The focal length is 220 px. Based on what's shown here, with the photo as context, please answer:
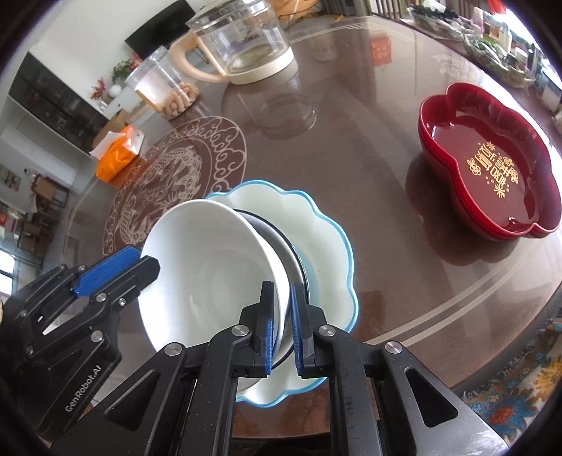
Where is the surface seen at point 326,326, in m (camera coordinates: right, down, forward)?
(0.020, 0.038, 0.081)

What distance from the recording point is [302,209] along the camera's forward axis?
16.0 centimetres

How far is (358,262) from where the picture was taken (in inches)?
7.04

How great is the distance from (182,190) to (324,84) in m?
0.273

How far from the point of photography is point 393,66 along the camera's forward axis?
242 millimetres

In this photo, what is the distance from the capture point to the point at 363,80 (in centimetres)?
25.0

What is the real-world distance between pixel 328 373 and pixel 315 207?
111 millimetres

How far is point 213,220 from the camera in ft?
0.423

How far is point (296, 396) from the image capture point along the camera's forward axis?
6.11 inches

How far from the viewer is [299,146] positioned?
9.66 inches

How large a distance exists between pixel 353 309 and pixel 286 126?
0.791 feet

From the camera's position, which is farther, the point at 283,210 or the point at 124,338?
the point at 124,338

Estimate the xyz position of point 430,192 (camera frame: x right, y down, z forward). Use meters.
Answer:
(0.149, -0.039, 0.172)

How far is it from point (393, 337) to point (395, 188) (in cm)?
13.8

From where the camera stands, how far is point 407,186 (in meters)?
0.182

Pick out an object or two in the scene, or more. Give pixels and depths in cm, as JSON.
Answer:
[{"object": "blue-rimmed plate", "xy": [316, 225], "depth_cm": 15.3}]

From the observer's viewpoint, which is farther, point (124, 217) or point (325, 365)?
point (124, 217)

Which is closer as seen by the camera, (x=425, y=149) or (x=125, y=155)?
(x=425, y=149)
